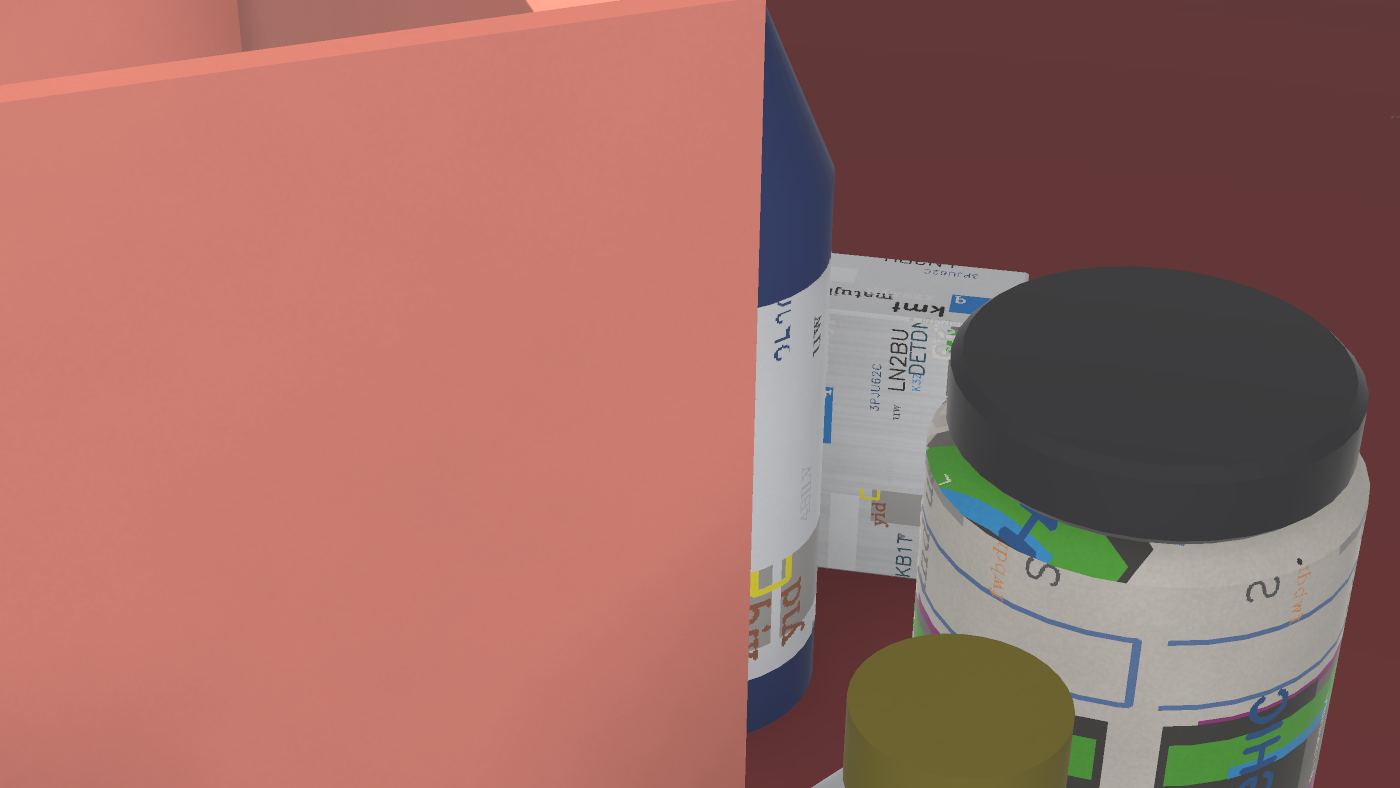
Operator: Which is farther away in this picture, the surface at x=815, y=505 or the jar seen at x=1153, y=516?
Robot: surface at x=815, y=505
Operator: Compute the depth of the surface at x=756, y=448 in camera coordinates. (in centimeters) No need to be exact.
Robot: 47
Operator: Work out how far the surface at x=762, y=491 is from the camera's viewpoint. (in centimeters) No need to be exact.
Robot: 48
